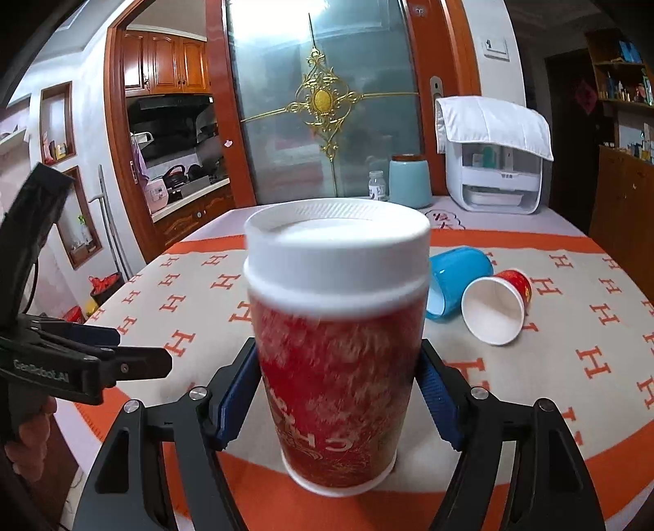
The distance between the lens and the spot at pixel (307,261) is 6.7 centimeters.
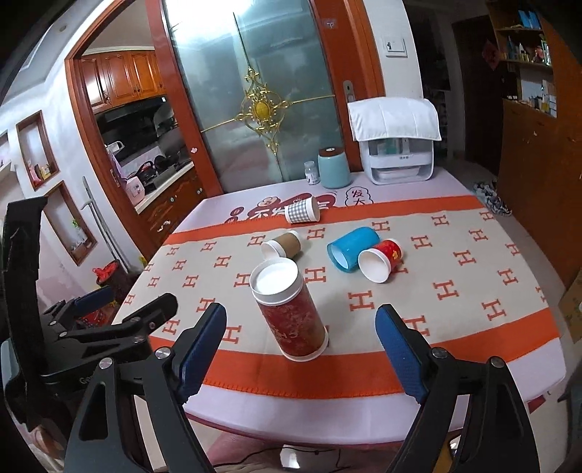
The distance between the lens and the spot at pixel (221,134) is 88.0 centimeters.
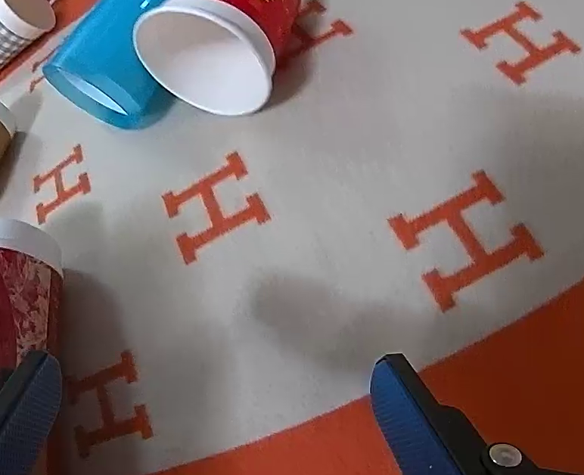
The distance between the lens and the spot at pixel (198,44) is 21.1 centimeters.
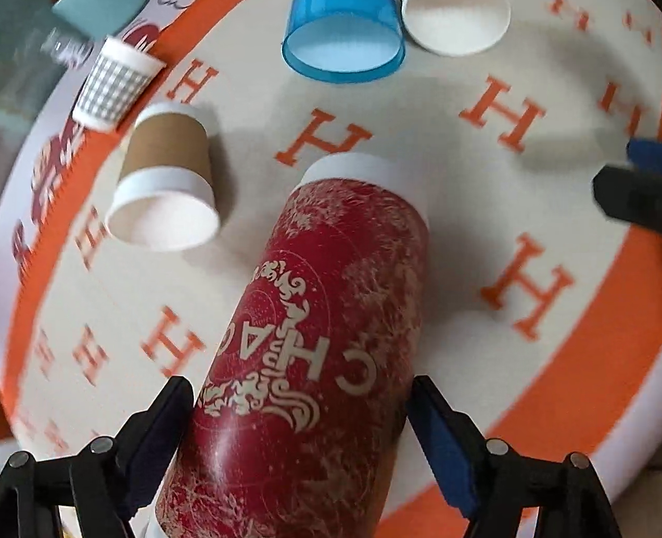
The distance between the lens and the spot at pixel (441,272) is 17.3 centimeters.
